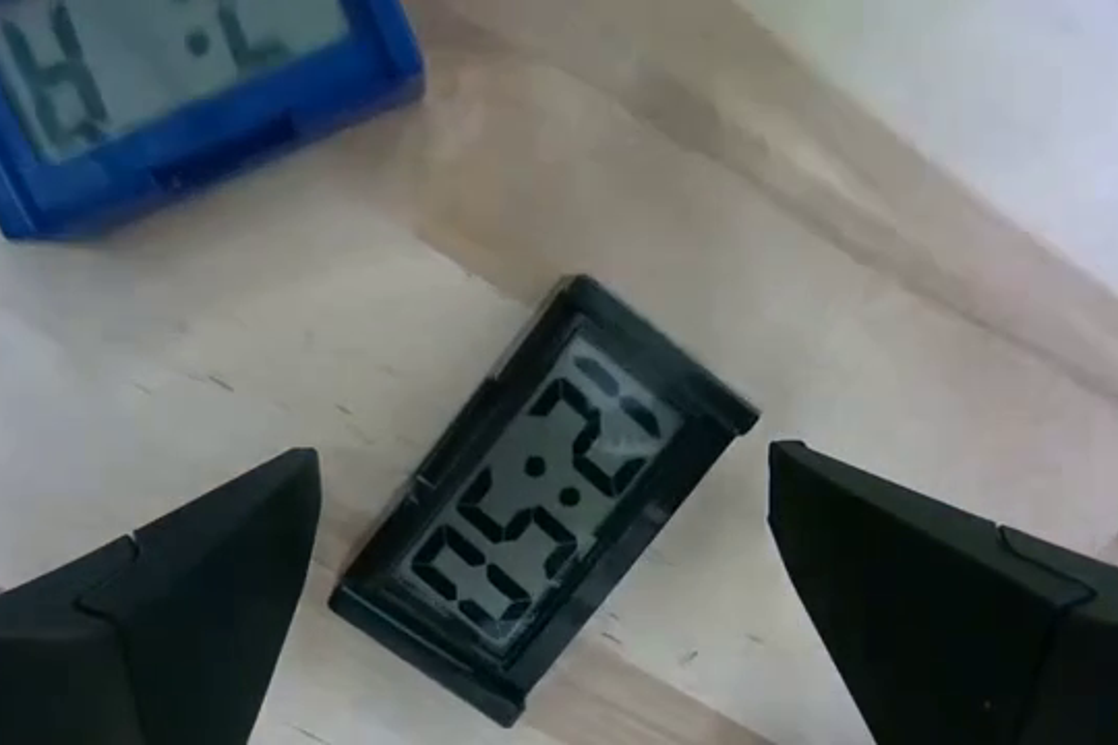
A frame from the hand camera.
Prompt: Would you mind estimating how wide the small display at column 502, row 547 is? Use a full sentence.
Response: Side to side, the width of the small display at column 502, row 547 is about 0.022 m.

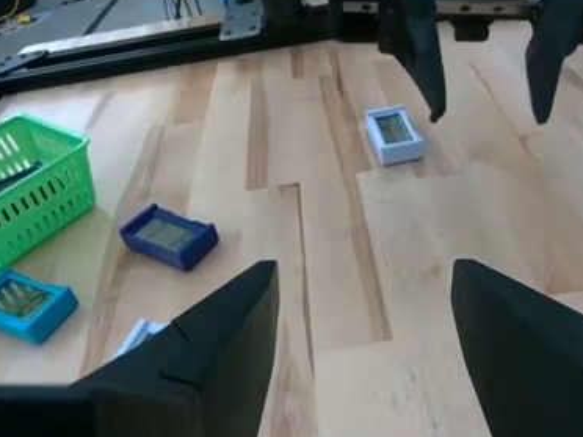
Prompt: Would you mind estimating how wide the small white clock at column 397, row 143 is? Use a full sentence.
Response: Side to side, the width of the small white clock at column 397, row 143 is about 0.037 m.

